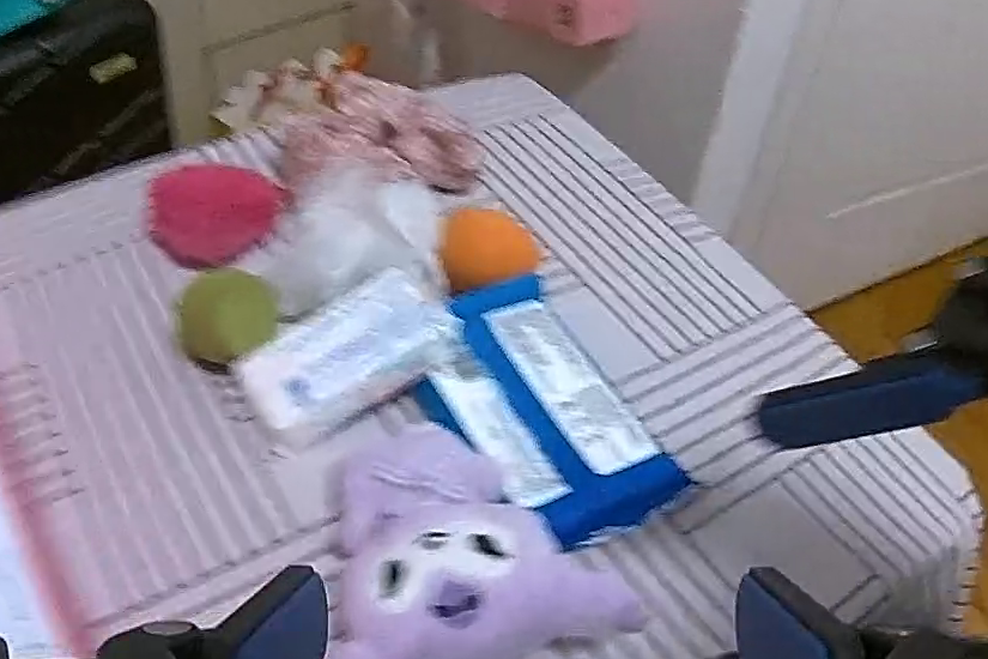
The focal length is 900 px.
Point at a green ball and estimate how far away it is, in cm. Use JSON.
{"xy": [229, 313], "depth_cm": 34.8}
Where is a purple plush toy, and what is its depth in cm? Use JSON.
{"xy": [455, 584], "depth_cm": 28.0}
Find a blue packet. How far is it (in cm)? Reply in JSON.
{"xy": [522, 394], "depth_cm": 36.3}
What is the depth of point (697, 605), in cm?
32.4
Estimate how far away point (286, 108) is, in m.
1.280
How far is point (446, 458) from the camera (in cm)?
32.0
